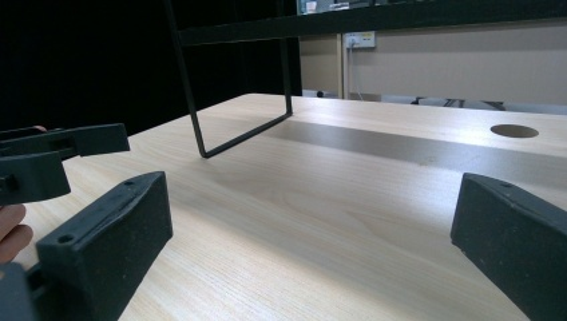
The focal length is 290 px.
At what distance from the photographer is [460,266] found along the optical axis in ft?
0.667

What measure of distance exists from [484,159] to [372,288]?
0.234 metres

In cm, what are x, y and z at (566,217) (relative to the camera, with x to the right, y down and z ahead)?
(6.8, 1.4, 6.9)

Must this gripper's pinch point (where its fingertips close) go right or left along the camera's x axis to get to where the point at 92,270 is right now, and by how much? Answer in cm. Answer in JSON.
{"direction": "left", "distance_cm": 4.7}

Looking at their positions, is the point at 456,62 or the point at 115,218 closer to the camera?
the point at 115,218

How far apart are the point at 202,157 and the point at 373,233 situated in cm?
27.2

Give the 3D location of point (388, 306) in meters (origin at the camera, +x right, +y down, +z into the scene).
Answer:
(0.067, 0.092, 0.182)

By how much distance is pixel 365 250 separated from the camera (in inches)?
8.94

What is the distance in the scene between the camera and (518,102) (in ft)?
4.506

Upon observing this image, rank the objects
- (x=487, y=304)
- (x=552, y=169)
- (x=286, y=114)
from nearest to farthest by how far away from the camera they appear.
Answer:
(x=487, y=304) < (x=552, y=169) < (x=286, y=114)

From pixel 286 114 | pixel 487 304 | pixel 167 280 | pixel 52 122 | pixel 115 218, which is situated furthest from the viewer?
pixel 52 122

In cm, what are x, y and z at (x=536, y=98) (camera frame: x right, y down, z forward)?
(116.8, -28.7, 132.8)

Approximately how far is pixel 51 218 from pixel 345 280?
12.55 inches

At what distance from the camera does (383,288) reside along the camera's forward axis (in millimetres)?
195

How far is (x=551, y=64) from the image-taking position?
1.250 m

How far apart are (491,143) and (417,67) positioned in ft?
4.460

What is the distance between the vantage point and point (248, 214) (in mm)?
287

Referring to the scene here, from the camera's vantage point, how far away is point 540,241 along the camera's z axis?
6.7cm

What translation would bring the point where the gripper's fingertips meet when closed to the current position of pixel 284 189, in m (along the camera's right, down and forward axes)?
(-0.007, 0.025, 0.211)

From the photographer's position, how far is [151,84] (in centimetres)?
130.7

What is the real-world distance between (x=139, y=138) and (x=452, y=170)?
0.498 metres

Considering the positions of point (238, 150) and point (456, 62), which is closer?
point (238, 150)

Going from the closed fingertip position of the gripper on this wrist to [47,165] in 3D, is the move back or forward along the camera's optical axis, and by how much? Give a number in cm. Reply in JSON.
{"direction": "forward", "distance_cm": 3.1}

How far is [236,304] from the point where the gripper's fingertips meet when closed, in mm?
130

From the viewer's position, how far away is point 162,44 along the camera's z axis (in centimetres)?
131.1

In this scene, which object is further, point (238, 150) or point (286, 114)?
point (286, 114)

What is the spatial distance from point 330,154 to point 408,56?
1.423 meters
